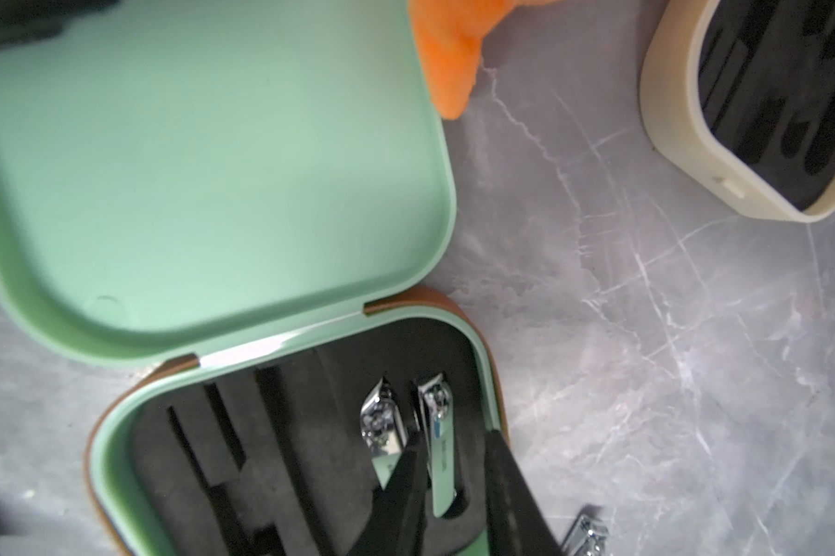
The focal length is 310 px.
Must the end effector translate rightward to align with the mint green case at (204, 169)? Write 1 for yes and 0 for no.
0
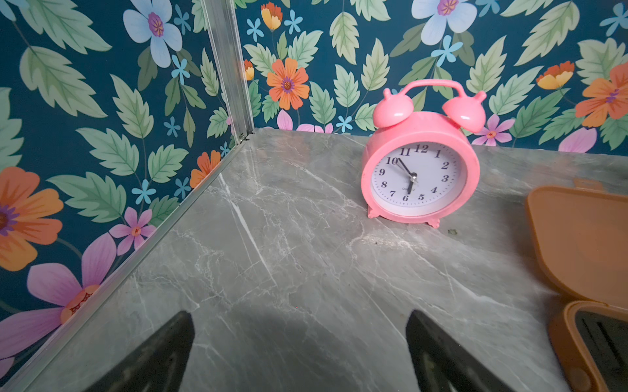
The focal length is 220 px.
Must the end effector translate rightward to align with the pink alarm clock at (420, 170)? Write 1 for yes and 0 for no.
1
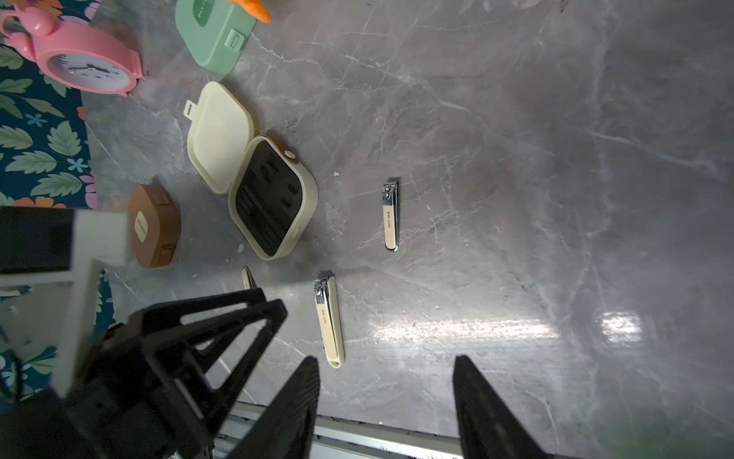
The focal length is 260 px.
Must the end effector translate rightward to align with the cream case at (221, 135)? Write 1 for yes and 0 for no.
0
